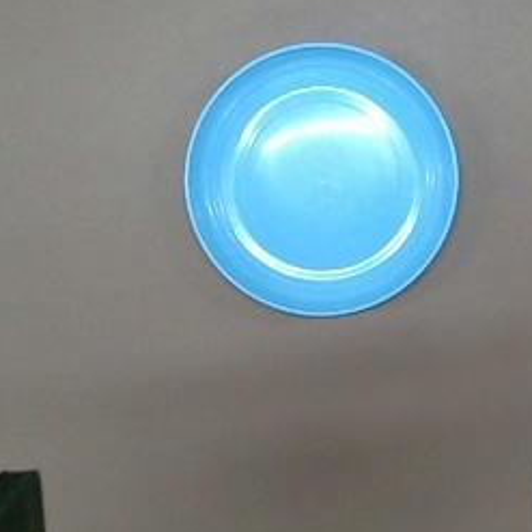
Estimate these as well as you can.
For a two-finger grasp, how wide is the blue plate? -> 195 mm
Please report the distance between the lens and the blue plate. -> 616 mm
